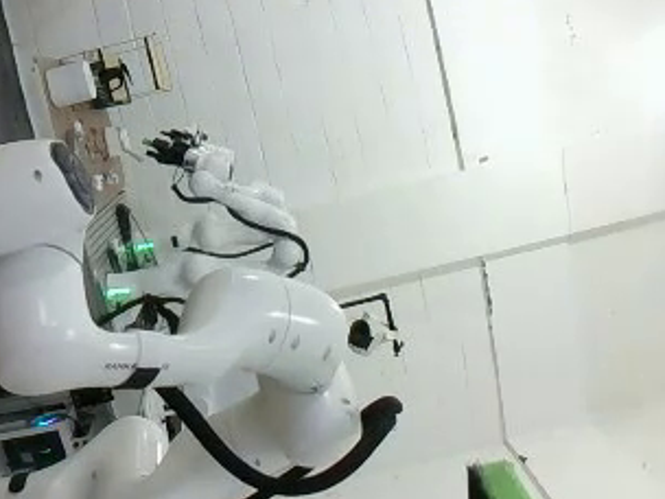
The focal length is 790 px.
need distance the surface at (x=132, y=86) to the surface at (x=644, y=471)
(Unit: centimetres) About 337.6 cm.
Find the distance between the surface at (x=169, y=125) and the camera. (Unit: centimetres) About 434.7 cm.
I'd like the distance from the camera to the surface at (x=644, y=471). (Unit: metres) About 4.128 m.
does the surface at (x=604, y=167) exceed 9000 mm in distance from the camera No.
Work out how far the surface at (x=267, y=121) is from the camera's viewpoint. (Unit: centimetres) About 437.0 cm.
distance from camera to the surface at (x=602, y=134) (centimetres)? About 447.9 cm.
